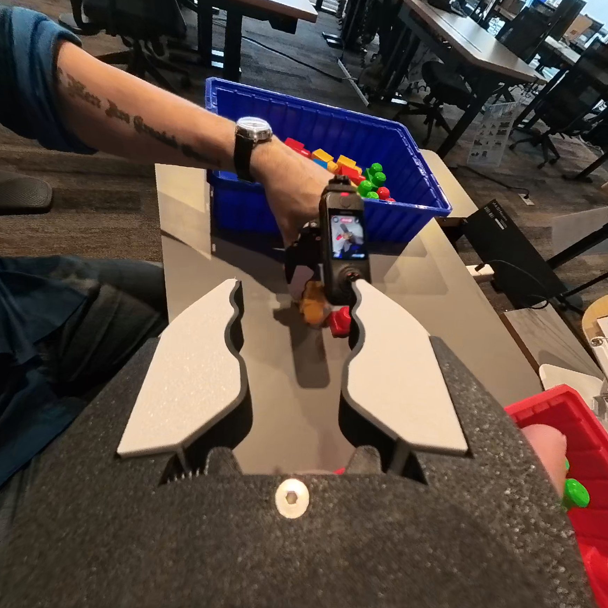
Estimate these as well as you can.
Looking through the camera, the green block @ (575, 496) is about 31.7 centimetres away.
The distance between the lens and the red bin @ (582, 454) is 35.8 centimetres.
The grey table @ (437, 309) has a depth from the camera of 51.4 centimetres.
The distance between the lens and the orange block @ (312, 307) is 39.1 centimetres.
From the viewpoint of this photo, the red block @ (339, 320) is 40.8 centimetres away.
